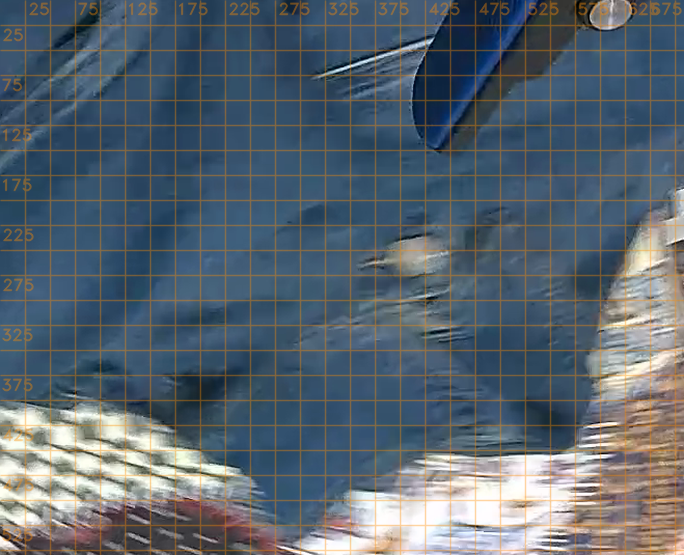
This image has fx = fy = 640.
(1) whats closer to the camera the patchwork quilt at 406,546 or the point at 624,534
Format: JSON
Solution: {"answer": "patchwork quilt at 406,546"}
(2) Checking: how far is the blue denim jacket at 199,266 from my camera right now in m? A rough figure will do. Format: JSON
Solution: {"answer_m": 0.25}
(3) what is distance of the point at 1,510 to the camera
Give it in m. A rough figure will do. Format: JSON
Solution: {"answer_m": 0.33}
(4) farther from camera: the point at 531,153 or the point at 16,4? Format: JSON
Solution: {"answer": "point at 531,153"}
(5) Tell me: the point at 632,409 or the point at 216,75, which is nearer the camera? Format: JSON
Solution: {"answer": "point at 216,75"}
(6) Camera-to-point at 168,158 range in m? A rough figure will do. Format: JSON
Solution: {"answer_m": 0.21}
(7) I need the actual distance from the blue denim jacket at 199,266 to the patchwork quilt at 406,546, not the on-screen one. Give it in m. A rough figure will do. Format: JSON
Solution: {"answer_m": 0.23}
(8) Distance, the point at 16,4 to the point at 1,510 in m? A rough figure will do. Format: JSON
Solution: {"answer_m": 0.30}
